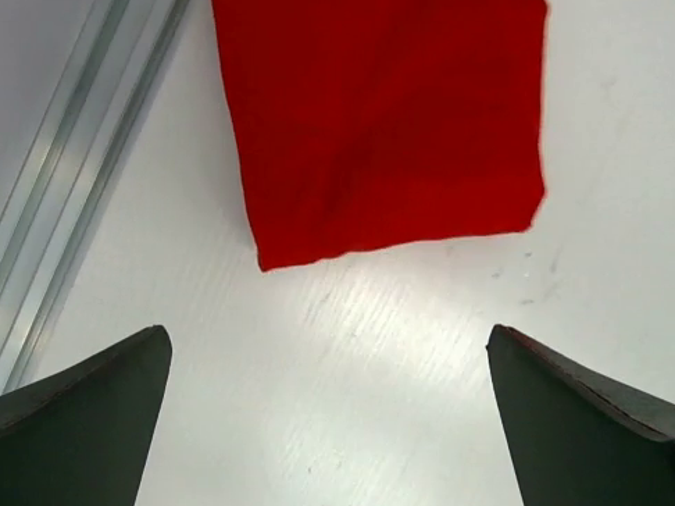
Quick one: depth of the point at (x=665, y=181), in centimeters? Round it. 35
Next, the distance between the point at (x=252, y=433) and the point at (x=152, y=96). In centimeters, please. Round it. 21
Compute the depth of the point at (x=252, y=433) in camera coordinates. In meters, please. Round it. 0.34
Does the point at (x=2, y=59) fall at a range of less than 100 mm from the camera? No.
